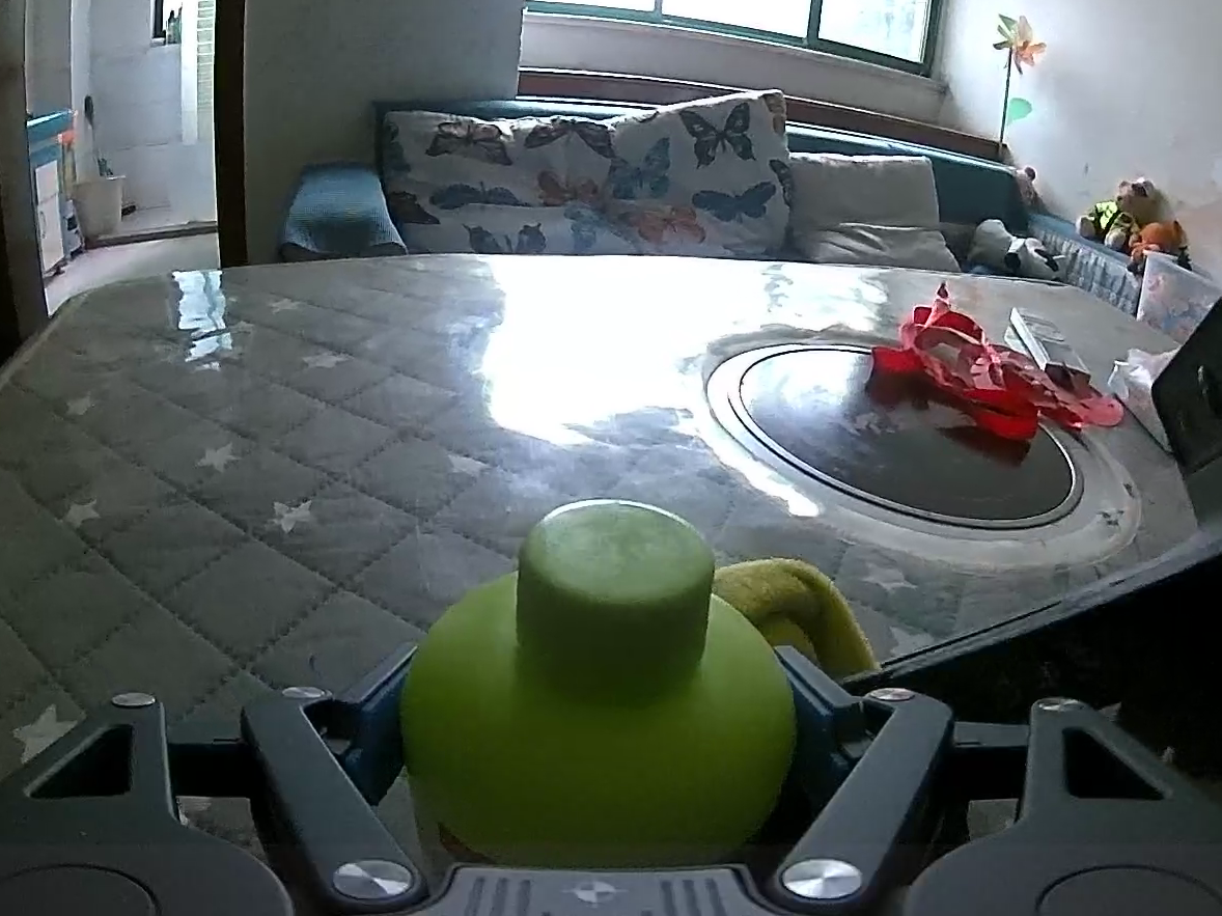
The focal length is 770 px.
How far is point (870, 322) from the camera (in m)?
0.626
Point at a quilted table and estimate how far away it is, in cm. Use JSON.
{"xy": [200, 467], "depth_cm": 33.6}
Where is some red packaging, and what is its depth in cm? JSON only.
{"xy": [978, 385], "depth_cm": 51.5}
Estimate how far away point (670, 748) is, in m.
0.101
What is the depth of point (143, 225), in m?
3.244
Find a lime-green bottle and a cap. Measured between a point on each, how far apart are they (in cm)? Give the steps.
Lime-green bottle: at (594, 717), depth ~ 10.2 cm
Cap: at (616, 602), depth ~ 9.7 cm
Offset across the image ~ 1.7 cm
Depth offset = 10.2 - 9.7 = 0.5 cm
Total distance = sqrt(offset across the image**2 + depth offset**2) = sqrt(1.7**2 + 0.5**2) = 1.8 cm
